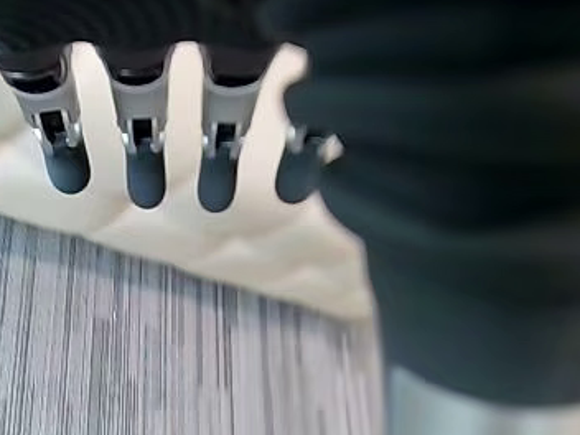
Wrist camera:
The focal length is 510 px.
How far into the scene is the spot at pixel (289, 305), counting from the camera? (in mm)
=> ~1206 mm
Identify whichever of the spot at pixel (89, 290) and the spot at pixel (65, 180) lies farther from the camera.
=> the spot at pixel (89, 290)
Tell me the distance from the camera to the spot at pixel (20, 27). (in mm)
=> ~78 mm
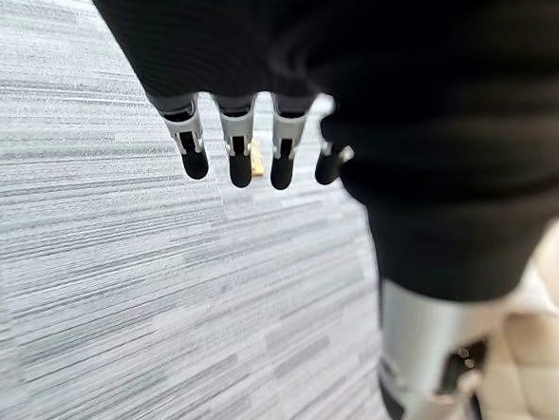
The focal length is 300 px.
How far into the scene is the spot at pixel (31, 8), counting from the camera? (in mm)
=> ~626 mm
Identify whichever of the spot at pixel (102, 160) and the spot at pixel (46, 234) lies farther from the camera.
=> the spot at pixel (102, 160)
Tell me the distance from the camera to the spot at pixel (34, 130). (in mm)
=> ~572 mm
